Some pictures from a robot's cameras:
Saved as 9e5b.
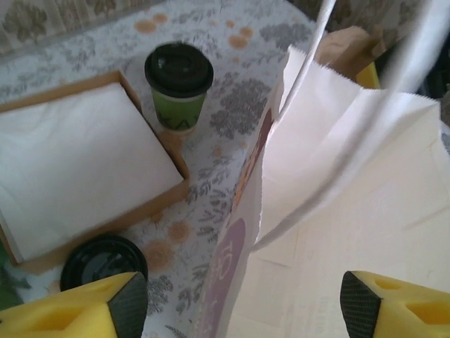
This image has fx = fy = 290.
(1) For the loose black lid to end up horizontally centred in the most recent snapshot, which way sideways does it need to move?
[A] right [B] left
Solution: [A]
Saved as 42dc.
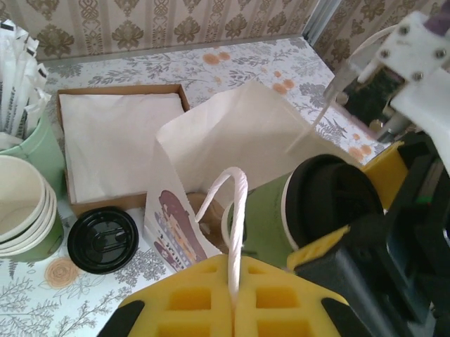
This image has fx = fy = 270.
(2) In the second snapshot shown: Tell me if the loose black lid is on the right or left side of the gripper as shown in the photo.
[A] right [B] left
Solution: [B]
